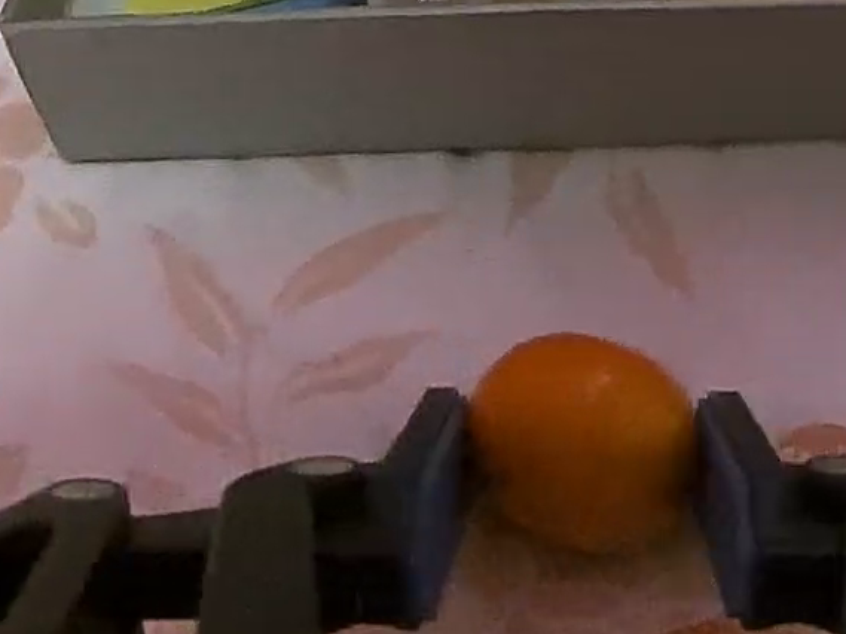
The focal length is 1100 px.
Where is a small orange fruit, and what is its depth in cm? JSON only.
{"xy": [583, 471], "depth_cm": 12.9}
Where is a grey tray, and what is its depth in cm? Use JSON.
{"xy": [724, 91], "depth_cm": 19.7}
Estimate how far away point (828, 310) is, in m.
0.18
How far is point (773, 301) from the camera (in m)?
0.18
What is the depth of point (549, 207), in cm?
19.9
